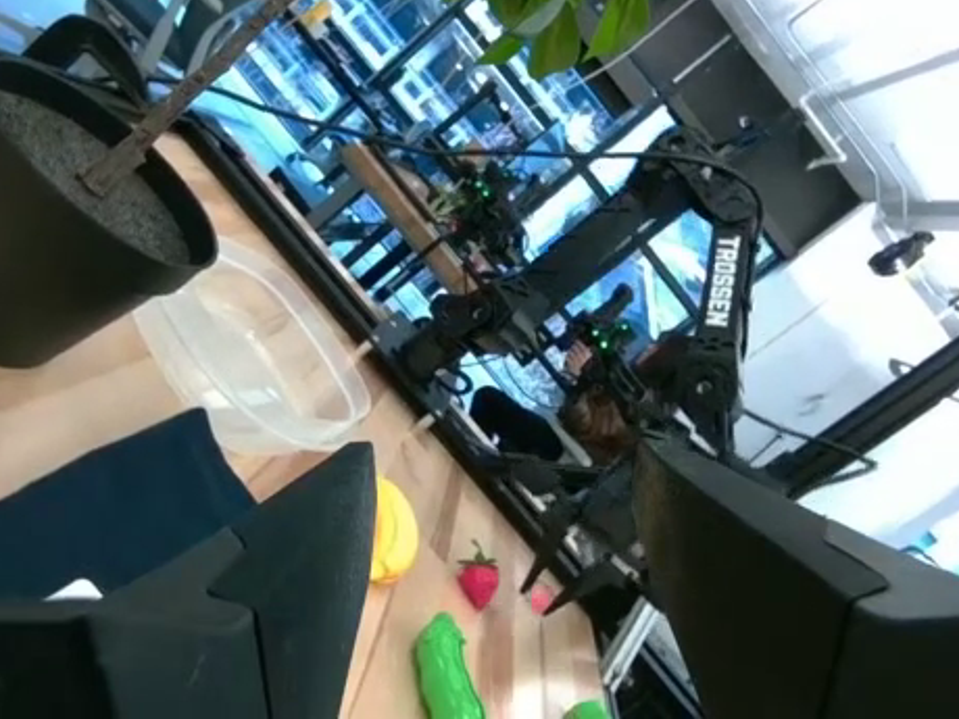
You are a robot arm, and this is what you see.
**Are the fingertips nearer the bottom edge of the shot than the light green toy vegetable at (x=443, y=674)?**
no

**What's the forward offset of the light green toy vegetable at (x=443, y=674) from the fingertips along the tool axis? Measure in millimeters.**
219

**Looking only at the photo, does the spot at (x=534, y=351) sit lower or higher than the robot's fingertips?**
higher

